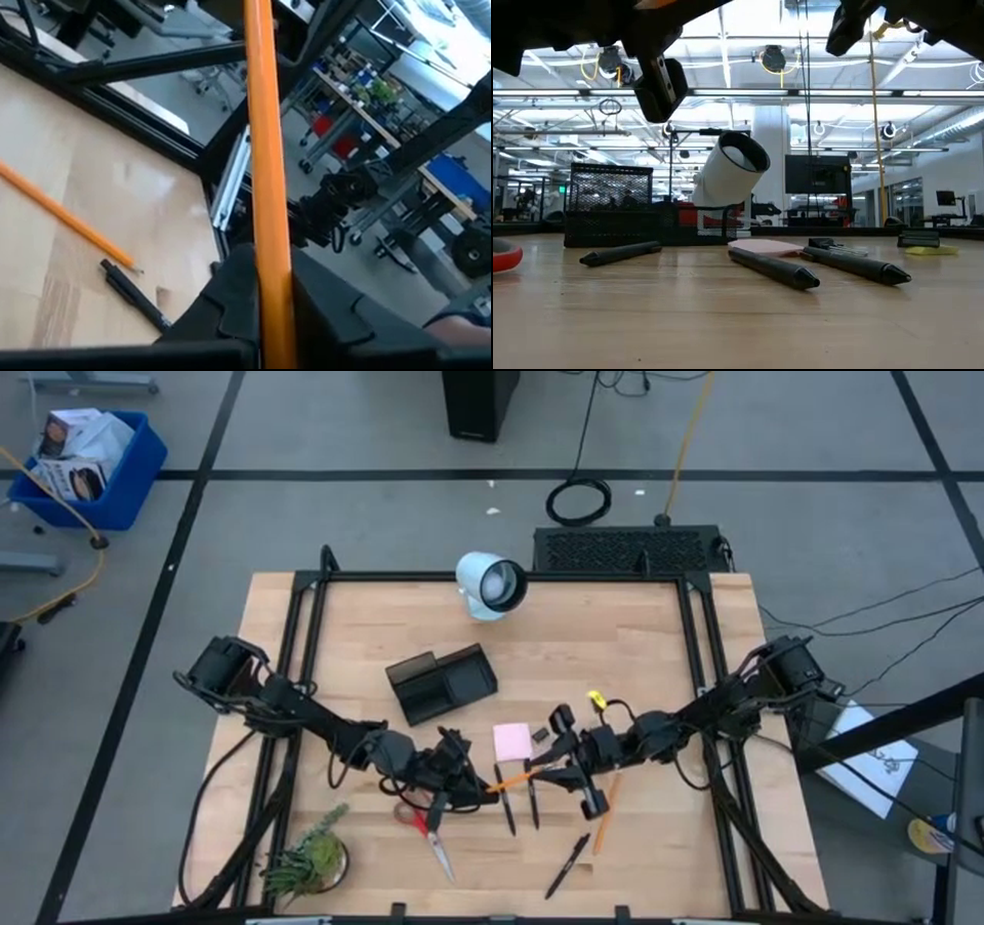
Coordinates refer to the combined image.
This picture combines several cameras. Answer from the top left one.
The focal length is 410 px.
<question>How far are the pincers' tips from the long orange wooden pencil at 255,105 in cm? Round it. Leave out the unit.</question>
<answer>4</answer>
